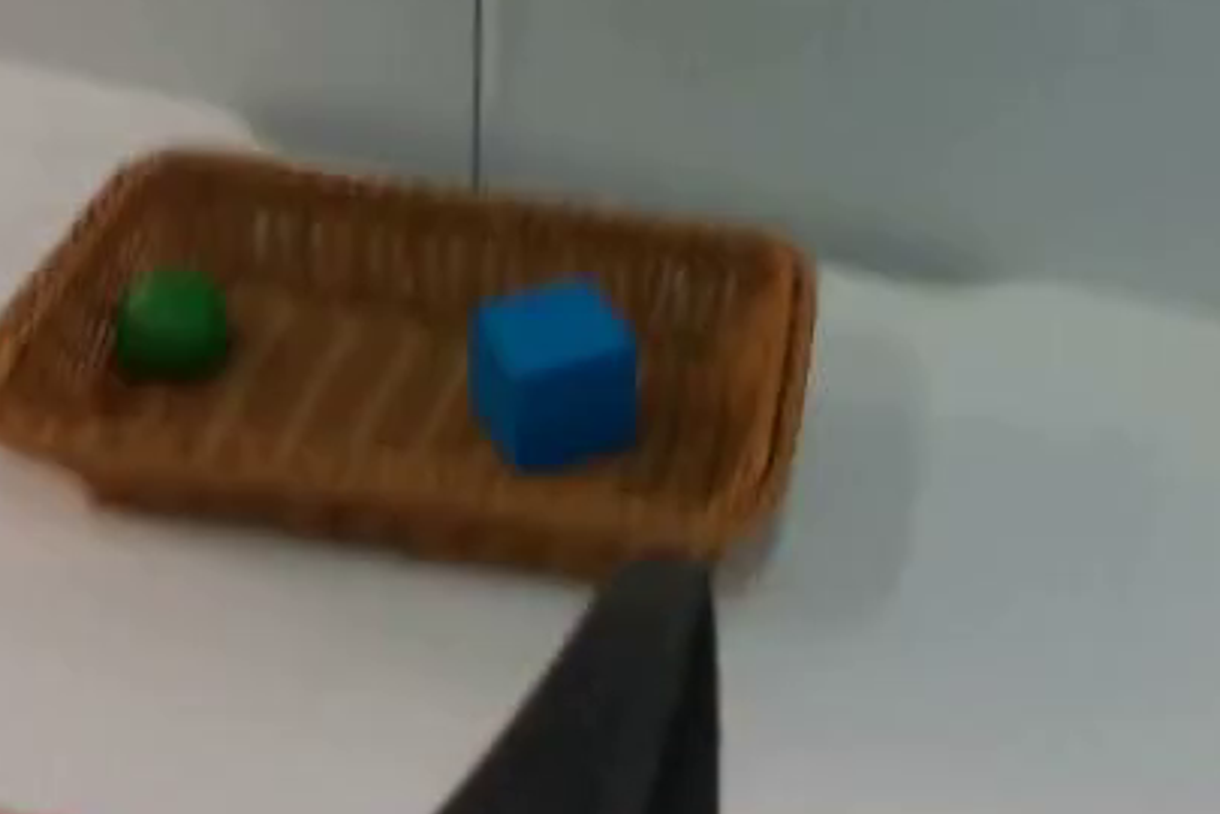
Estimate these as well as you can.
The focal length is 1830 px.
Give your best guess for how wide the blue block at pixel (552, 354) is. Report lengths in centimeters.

Approximately 6.5 centimeters.

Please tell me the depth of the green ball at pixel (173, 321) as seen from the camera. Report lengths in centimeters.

Estimated at 71.5 centimeters.

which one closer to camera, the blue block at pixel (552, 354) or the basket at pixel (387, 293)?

Closer: the blue block

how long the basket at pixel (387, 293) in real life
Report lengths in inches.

Roughly 11.6 inches at its longest.

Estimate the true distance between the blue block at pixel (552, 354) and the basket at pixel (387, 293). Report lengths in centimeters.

Close to 13.9 centimeters.

